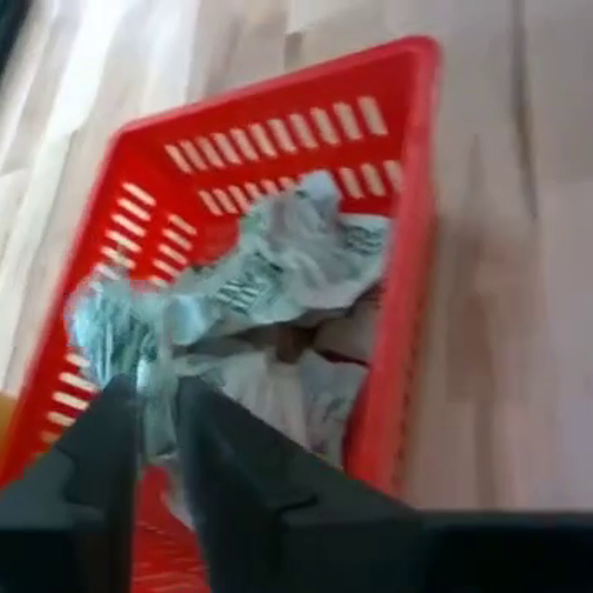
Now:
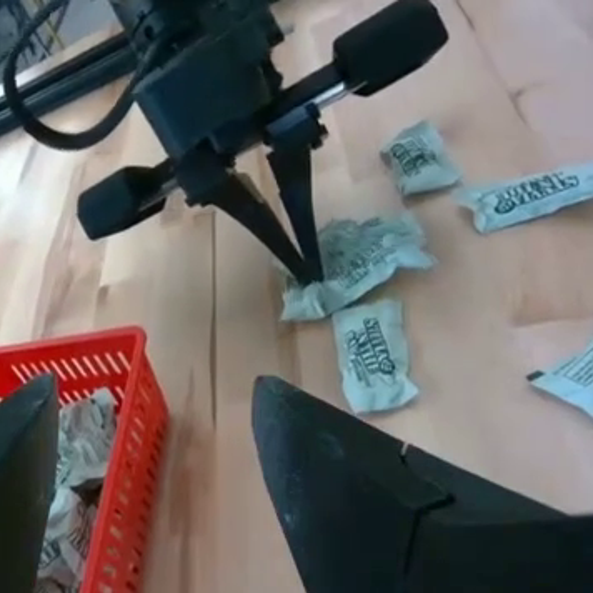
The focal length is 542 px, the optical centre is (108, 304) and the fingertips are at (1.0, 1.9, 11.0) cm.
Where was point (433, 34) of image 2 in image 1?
out of view
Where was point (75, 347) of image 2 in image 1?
[277, 98]
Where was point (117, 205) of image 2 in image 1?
out of view
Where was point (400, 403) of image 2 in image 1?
out of view
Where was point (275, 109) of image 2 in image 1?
out of view
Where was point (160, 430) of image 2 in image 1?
[430, 236]
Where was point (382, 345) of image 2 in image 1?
out of view
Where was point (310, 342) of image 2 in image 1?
out of view
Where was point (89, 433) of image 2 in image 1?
[302, 241]
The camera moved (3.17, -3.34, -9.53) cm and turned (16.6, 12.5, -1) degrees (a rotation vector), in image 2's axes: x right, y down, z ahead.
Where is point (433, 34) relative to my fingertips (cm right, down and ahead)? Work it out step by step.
Match in image 1: out of view, so can't triangulate
Depth by eye ≈ 22.1 cm
Right of the camera ≈ 13.5 cm
Down from the camera ≈ -11.2 cm
Offset = (right, down, depth) − fingertips = (13.5, -11.2, 22.1) − (1.0, 1.9, 11.0) = (12.5, -13.1, 11.1) cm
Would closing now pinch that exact spot? no
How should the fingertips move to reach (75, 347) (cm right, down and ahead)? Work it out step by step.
Match in image 1: (277, 98)
Lens distortion: small
With the camera's turn undone = (277, 98) rotated by (-16.6, -12.5, 1) degrees = (149, 271)
Shift in y = 271 − 347 = -76 px
Pixels from centre = 271 − 304 = -33 px
Depth = (focal length × move down − pixels from centre × move ahead) ÷ shift = (542 × (-3.34) − (-33) × (-9.53)) ÷ (-76) = (-1810.28 − 314.49) ÷ (-76) = -2124.77 ÷ (-76) = 28.0 cm
Right of the camera = (x − centre x) × depth ÷ focal length = (75 − 108) × 28.0 ÷ 542 = -1.7 cm
Down from the camera = (y − centre y) × depth ÷ focal length = (347 − 304) × 28.0 ÷ 542 = 2.2 cm
Offset = (right, down, depth) − fingertips = (-1.7, 2.2, 28.0) − (1.0, 1.9, 11.0) = (-2.7, 0.3, 17.0) cm
Would closing now pinch that exact spot? no
